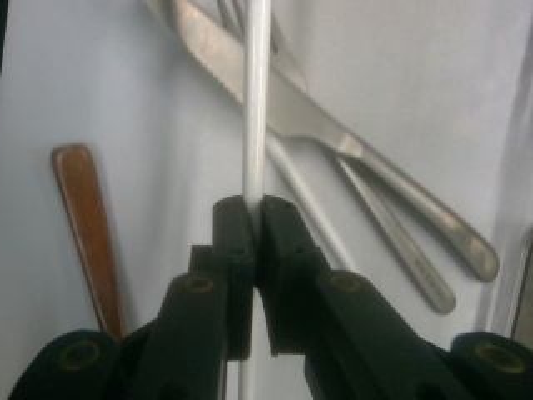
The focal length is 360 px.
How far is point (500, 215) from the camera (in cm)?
18.9
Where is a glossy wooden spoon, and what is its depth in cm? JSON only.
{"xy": [70, 159], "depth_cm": 14.3}
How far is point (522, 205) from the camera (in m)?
0.19
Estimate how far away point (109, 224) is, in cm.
15.7
